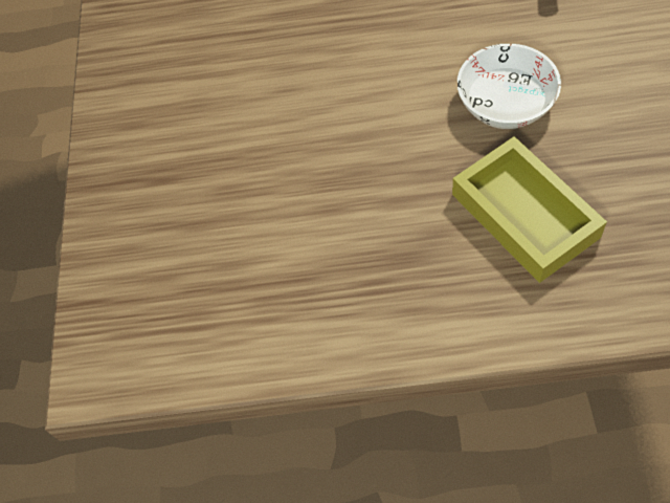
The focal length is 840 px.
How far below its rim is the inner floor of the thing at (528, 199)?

Around 1.5 cm.

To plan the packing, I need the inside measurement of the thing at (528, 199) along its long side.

Around 7.9 cm.

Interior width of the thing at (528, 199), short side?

Around 4.3 cm.

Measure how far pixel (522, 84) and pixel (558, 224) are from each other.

Around 13.0 cm.

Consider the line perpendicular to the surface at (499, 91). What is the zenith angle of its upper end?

Around 0°.

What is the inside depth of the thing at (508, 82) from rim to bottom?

Around 1.7 cm.

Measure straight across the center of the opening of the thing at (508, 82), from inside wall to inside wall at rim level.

Around 7.3 cm.

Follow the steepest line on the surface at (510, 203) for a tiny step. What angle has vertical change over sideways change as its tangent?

Around 0°.

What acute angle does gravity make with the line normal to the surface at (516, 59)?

Around 63°.

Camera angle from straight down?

Around 30°.

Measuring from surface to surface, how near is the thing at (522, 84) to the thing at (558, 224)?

Around 1.3 cm.

